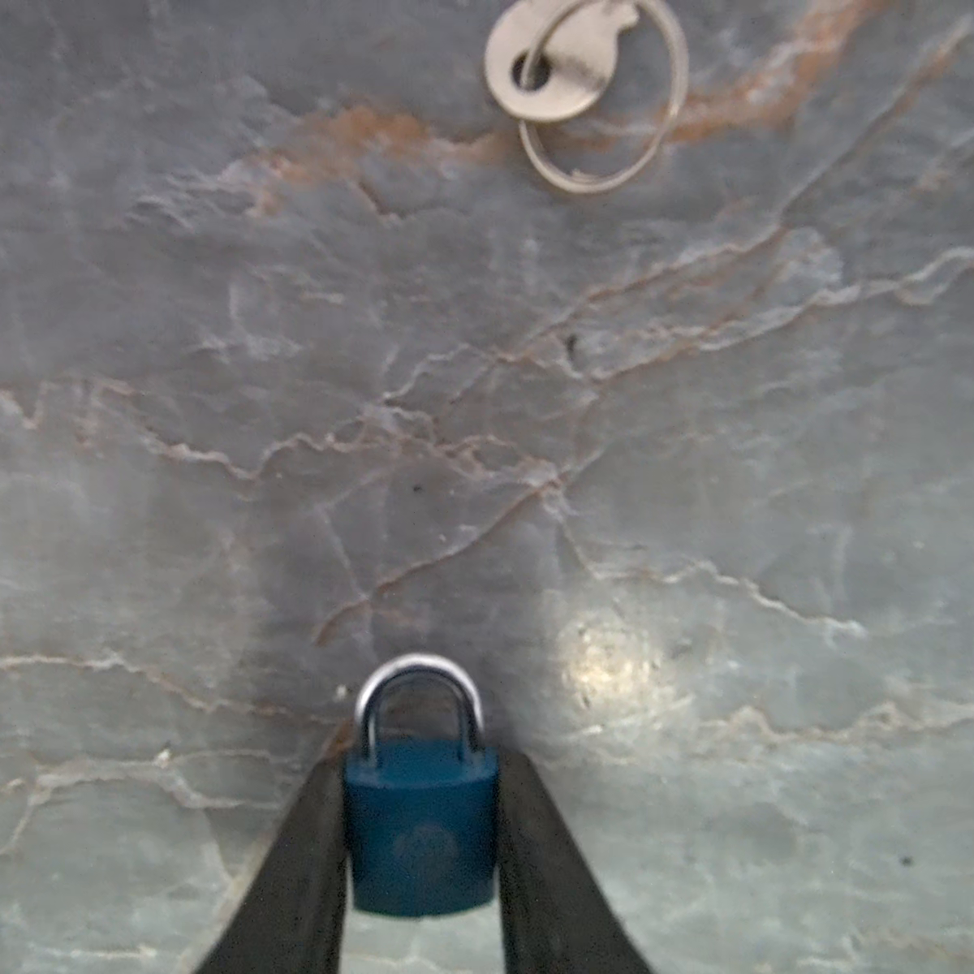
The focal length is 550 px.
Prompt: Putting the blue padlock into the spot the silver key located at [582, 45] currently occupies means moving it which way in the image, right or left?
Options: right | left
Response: right

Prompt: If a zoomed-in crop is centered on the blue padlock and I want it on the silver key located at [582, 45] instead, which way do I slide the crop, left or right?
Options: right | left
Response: right

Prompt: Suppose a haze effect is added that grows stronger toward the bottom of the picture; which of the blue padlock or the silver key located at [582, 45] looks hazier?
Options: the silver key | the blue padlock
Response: the blue padlock

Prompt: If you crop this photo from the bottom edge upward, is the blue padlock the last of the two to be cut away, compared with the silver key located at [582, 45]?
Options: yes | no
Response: no

